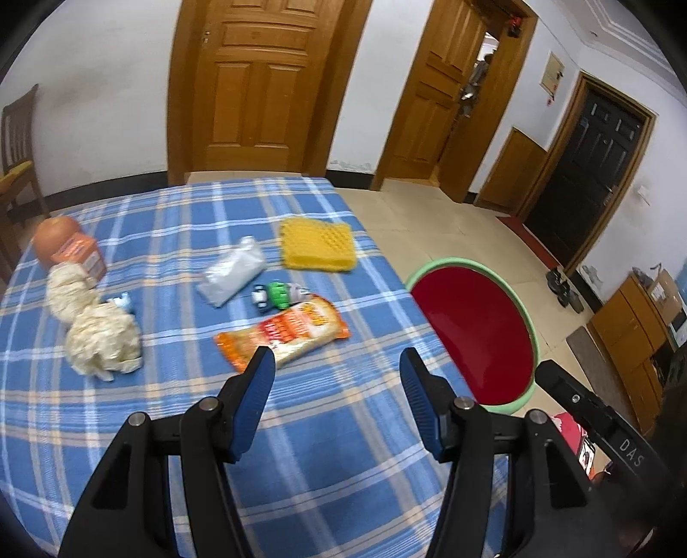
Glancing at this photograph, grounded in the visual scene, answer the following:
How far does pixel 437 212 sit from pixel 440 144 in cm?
82.4

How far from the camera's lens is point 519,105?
1494 mm

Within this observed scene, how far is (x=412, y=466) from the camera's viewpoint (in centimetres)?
15.9

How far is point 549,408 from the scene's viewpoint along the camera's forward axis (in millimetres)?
824

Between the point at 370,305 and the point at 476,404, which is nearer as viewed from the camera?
the point at 476,404

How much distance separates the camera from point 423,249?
1.421 m

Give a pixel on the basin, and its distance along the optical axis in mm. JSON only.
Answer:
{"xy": [473, 331], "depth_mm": 451}

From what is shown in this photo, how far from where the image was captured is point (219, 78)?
1086mm

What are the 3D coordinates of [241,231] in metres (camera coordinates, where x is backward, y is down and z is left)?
(-0.297, -0.058, 0.122)

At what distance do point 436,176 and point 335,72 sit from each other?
4.914 ft

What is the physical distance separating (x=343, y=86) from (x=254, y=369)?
1.557 m

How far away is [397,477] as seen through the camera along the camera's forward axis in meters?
0.151

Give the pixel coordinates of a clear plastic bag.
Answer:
[234,271]

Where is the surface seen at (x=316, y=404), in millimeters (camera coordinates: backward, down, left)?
(-182, 94, 20)

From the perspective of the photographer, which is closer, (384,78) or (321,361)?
(321,361)

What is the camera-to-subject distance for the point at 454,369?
0.233 m

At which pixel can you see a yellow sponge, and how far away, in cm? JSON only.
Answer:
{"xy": [318, 245], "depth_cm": 28.7}

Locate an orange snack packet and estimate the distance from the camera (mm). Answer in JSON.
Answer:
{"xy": [286, 333], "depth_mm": 196}

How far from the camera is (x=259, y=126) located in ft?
4.626

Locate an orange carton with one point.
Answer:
[79,253]

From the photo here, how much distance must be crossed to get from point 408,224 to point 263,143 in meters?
1.074

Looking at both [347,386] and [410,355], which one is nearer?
[410,355]

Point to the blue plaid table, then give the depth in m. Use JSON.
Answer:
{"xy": [326, 430], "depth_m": 0.169}
